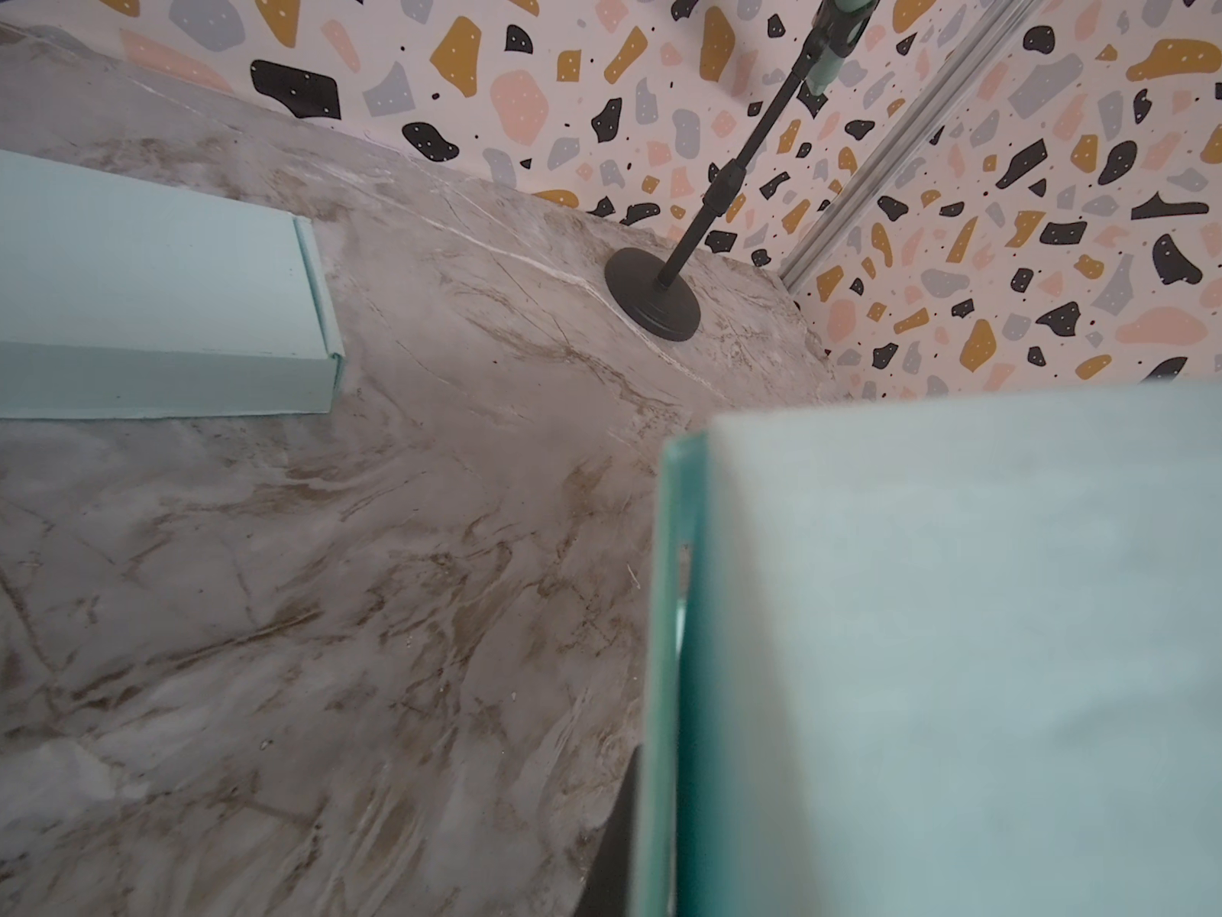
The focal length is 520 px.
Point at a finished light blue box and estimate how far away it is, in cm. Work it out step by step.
Position in the image: (140, 297)
Edges: (149, 183), (149, 417)
Size in pixels = 417 - 183 = 234 px
Physical size ≈ 11.2 cm
Distance = focal length · physical size / size in pixels = 520 · 11.2 / 234 = 24.9 cm
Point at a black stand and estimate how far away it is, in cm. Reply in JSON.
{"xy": [654, 297], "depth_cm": 53.3}
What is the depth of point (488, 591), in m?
0.295
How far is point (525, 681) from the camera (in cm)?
28.1
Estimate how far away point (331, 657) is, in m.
0.237
